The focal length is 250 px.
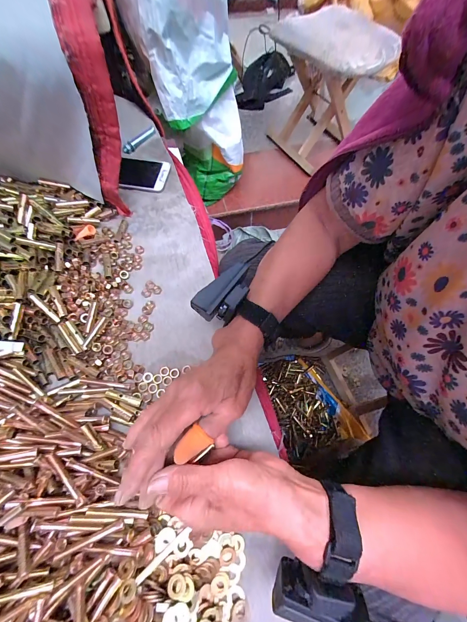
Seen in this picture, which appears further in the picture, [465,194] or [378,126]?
[378,126]

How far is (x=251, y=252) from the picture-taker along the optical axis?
356mm

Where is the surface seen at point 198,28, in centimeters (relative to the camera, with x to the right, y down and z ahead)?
(-7.1, -58.5, 55.2)

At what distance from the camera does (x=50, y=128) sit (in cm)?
34.4

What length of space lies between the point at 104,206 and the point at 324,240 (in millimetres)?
352

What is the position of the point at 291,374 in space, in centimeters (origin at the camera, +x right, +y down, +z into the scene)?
(17.0, 18.7, 72.3)

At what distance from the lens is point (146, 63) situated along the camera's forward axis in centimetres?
54.1

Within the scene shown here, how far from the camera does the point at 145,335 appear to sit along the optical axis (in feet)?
1.143

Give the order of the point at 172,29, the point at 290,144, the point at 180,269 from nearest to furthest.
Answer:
1. the point at 180,269
2. the point at 172,29
3. the point at 290,144

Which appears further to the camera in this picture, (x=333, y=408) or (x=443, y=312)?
(x=333, y=408)

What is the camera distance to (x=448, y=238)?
0.655ft

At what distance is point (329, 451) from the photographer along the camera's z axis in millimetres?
632

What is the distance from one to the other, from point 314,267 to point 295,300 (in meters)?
0.048

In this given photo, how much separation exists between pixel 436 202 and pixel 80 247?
1.440ft

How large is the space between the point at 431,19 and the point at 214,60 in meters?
0.687

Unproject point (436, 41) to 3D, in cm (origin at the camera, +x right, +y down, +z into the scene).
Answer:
(10.6, -14.0, 13.2)

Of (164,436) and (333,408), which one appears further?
(333,408)

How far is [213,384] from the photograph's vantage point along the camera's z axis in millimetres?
222

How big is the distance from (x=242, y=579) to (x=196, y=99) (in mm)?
839

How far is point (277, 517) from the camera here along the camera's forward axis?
18.2 cm

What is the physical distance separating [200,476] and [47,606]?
0.170m

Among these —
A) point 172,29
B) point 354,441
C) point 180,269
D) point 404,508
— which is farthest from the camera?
point 354,441

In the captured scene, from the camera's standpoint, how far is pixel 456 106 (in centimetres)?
16.7
